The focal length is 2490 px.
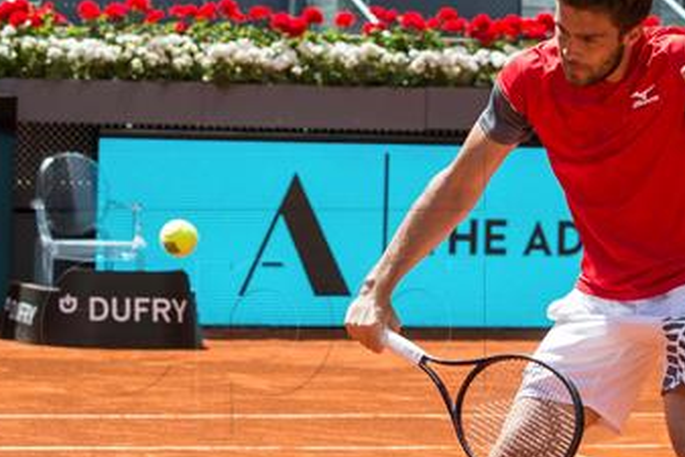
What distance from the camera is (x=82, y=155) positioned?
18172 millimetres

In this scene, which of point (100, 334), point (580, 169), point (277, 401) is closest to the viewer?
point (580, 169)

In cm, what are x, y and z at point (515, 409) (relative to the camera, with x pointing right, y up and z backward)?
(42, -44, -601)

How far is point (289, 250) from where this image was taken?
18546mm

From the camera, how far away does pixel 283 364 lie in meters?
16.5

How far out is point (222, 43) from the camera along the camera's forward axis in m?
18.6

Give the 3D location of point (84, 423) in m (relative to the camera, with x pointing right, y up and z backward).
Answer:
(-1.33, -1.00, -12.75)

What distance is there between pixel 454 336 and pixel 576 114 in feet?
42.6

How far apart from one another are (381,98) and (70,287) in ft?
10.3

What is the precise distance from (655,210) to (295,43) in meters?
13.0

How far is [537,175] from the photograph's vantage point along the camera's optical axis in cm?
1906

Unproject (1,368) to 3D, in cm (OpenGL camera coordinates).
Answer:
(-213, -87, -1545)

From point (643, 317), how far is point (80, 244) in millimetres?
11915

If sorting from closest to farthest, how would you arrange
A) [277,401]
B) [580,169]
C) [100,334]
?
[580,169]
[277,401]
[100,334]

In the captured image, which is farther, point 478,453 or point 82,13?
point 82,13

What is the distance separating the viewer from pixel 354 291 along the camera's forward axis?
18.4 metres

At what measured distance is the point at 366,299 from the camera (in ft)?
19.5

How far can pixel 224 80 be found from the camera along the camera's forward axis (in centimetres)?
1861

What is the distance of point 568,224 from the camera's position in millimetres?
19261

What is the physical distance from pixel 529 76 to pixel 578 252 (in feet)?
43.0

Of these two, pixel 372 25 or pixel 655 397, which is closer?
pixel 655 397

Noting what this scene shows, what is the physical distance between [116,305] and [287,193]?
1.97 meters

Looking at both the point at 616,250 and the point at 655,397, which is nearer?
the point at 616,250
